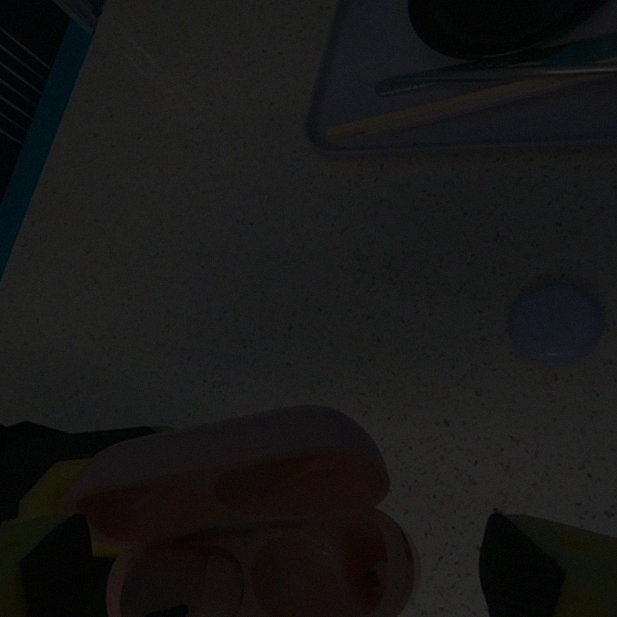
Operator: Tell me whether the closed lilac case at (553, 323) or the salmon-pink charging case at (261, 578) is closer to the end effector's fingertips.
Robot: the salmon-pink charging case
